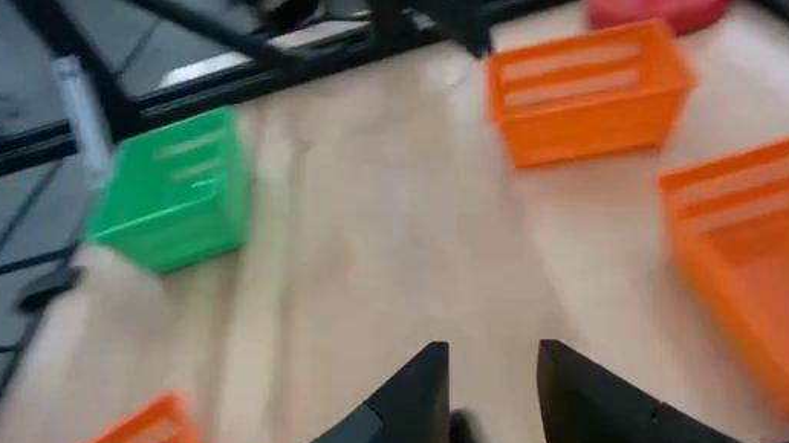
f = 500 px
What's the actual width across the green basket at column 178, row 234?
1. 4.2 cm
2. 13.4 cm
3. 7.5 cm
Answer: 2
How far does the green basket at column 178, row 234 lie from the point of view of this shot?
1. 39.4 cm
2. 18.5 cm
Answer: 1
